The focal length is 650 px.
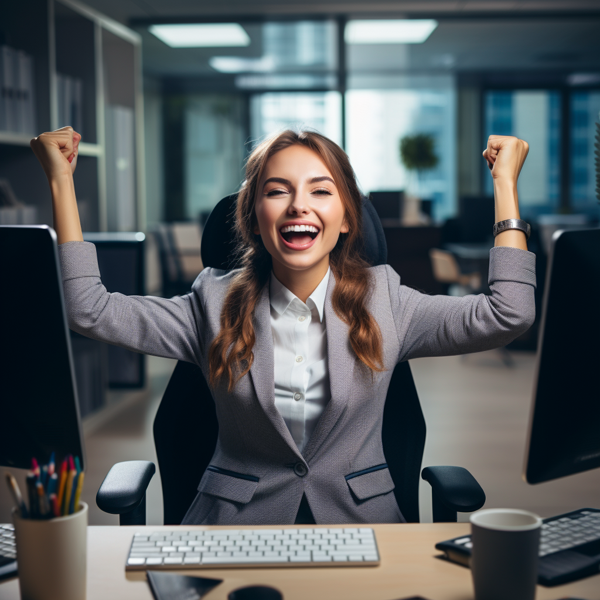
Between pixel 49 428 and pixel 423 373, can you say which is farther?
pixel 423 373

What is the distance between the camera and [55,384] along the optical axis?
2.66 ft

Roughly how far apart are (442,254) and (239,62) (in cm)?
300

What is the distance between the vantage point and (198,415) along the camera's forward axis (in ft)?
4.64

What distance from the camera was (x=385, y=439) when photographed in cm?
139

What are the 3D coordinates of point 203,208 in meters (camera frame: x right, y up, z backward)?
(-1.01, 0.95, -6.73)

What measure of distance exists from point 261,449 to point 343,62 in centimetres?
571

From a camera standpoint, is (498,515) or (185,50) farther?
(185,50)

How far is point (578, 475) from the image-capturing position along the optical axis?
2830mm

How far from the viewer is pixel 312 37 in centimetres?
626

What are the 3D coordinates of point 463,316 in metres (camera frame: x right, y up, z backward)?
(0.31, -0.03, -1.22)

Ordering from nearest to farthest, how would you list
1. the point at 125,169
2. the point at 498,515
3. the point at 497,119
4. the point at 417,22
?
the point at 498,515, the point at 125,169, the point at 417,22, the point at 497,119

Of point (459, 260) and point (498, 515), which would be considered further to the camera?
point (459, 260)

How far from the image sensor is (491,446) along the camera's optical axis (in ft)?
10.5

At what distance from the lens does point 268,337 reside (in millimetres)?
1276

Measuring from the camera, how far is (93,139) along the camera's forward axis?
3.83 meters

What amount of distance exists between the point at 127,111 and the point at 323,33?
96.4 inches

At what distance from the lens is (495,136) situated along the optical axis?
123 centimetres

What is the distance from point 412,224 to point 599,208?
4.22m

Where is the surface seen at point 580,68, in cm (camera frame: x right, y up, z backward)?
(355, 293, -816)

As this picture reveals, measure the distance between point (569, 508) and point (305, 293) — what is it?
1740 millimetres

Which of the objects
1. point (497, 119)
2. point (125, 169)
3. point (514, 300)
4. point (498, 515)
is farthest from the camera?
point (497, 119)

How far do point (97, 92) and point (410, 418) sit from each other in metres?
3.21
